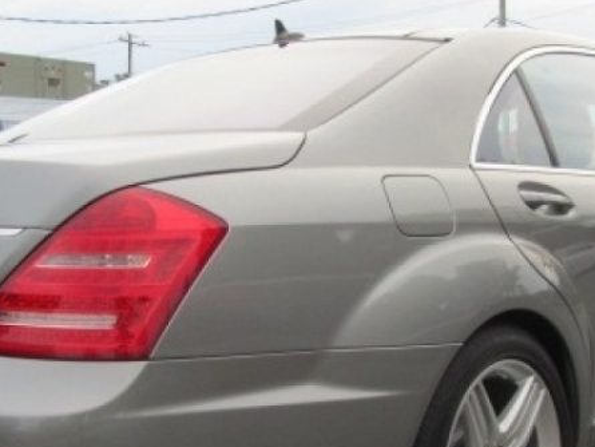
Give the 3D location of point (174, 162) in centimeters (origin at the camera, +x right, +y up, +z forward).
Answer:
(-25, 12, 210)

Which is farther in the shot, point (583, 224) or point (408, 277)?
point (583, 224)

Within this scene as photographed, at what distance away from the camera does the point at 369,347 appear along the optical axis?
2.16 meters

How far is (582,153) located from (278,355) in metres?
1.48

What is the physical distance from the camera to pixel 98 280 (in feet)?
6.40

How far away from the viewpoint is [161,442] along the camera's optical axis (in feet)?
6.23

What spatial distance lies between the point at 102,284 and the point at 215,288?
218 mm

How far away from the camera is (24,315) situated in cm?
196

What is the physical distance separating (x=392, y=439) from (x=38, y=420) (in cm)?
77

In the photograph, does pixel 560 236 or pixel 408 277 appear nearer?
pixel 408 277

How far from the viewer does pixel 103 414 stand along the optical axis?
6.09 feet

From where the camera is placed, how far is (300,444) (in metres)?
2.06

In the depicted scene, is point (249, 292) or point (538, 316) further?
point (538, 316)

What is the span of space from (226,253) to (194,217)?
95 mm

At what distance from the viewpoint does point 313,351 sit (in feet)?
6.87

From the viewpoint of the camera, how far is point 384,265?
2.25 meters

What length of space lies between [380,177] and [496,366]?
21.9 inches

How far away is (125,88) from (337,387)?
1.65m

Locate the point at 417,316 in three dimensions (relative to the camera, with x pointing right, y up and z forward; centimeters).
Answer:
(27, -21, 225)

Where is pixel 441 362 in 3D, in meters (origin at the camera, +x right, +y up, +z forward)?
(0.32, -0.31, 2.29)

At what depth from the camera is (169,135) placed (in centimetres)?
249
